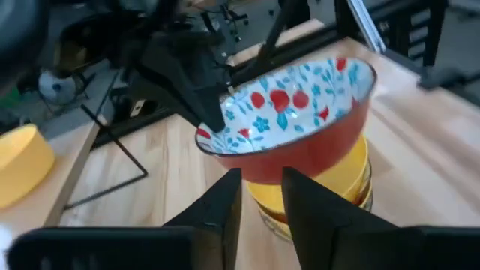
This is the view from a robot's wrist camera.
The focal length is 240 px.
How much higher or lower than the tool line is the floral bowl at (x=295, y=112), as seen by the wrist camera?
Up by 0.4 cm.

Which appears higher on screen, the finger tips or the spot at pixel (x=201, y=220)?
The finger tips.

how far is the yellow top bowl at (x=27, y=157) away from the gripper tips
Approx. 31.8 cm.

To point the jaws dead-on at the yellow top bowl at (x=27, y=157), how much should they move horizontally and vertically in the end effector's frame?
Left by 26.5 cm and down by 6.4 cm.

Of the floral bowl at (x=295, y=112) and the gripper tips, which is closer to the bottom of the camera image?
The gripper tips.

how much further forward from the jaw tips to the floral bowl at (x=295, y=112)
Approx. 10.6 cm.

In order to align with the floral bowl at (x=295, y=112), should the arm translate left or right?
Right.

